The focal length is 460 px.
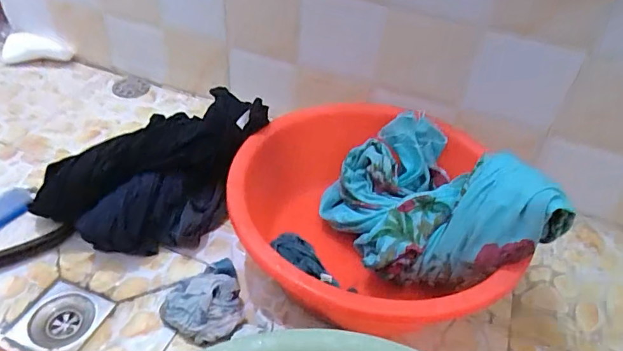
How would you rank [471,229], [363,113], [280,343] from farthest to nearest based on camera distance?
[363,113], [471,229], [280,343]

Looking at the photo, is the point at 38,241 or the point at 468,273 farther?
the point at 38,241

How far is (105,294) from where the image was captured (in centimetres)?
62.7

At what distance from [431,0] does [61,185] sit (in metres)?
0.642

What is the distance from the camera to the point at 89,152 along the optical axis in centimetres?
63.3

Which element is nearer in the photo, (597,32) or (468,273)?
(468,273)

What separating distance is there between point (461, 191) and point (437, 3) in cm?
37.9

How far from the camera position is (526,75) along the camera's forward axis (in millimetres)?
715

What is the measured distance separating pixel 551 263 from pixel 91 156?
27.24 inches

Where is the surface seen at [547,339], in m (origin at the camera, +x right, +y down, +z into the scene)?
(0.312, 0.217, 0.616)

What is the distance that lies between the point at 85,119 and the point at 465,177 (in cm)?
67.1

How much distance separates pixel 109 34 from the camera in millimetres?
878

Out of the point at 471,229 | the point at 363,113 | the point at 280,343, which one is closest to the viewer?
the point at 280,343

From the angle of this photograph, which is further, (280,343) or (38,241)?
(38,241)

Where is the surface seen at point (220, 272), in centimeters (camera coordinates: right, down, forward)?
(-12.3, 13.1, 62.6)

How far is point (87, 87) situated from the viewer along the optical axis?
90.8 cm

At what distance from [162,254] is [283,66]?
392mm

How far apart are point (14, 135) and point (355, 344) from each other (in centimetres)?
69.7

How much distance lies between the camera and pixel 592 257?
73.1 centimetres

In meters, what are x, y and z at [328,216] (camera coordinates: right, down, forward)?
(0.026, 0.063, 0.709)

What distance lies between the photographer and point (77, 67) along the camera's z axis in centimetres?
94.1

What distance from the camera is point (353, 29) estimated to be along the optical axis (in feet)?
2.823

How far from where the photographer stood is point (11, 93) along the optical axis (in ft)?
2.926
